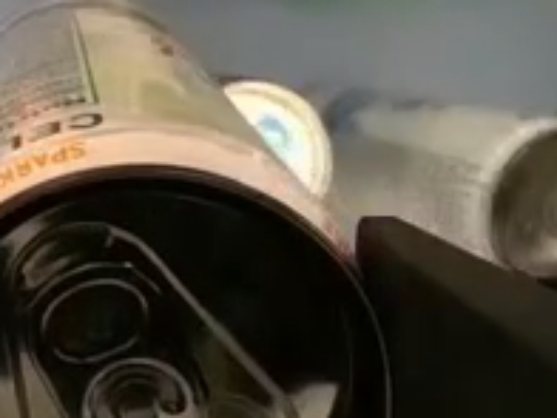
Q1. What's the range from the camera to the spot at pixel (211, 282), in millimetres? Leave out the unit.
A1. 100

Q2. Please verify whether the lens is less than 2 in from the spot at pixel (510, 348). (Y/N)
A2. N

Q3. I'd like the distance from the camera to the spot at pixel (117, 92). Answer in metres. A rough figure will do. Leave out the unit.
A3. 0.11

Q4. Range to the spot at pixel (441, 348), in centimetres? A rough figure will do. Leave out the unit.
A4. 9

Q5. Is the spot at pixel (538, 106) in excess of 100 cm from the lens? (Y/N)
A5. N

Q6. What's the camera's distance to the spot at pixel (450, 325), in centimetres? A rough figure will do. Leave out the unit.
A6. 9

